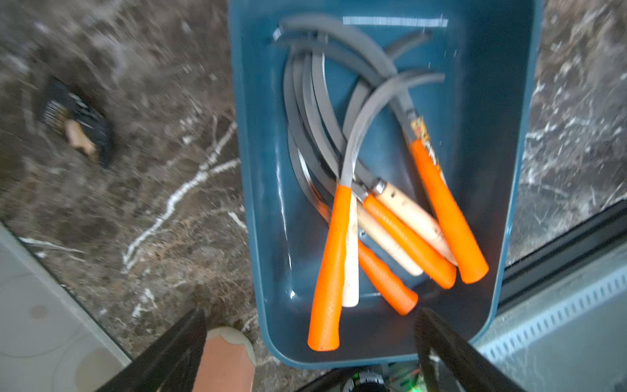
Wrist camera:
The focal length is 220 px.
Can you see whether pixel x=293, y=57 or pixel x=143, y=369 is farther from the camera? pixel x=293, y=57
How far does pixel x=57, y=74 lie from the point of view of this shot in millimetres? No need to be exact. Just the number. 224
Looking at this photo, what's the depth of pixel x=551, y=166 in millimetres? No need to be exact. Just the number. 277
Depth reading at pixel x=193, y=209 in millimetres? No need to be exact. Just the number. 259
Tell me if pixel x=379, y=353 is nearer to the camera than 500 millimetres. yes
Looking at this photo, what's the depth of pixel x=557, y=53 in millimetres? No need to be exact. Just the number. 249
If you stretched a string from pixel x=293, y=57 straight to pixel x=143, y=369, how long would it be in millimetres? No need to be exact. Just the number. 247
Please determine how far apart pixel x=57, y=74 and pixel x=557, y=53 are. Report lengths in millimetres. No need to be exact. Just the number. 543
